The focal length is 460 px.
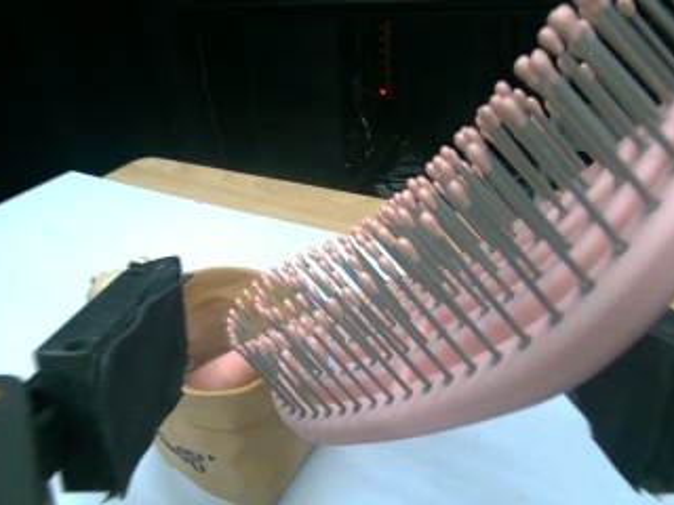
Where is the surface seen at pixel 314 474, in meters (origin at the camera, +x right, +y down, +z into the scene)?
(-0.010, 0.099, 0.204)

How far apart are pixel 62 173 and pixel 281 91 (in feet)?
2.31

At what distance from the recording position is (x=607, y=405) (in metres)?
0.08

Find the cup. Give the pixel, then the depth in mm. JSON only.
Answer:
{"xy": [222, 419], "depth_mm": 155}

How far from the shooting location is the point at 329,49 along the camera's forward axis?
54.49 inches

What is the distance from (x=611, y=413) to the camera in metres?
0.08

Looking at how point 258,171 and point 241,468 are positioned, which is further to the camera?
point 258,171

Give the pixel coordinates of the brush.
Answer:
(506, 261)

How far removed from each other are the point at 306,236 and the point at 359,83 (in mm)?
1555

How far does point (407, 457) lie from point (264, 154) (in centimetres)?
149.2

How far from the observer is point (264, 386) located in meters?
0.15

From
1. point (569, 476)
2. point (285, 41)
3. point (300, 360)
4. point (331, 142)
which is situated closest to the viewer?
point (300, 360)

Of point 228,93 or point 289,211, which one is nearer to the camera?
point 289,211

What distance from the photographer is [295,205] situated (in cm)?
44.5

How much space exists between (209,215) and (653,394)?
14.95 inches

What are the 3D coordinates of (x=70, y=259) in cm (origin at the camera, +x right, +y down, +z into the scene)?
(-21.7, 0.6, 36.3)

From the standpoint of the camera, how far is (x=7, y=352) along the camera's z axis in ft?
0.91

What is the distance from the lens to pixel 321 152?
62.81 inches

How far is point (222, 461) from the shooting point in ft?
0.56
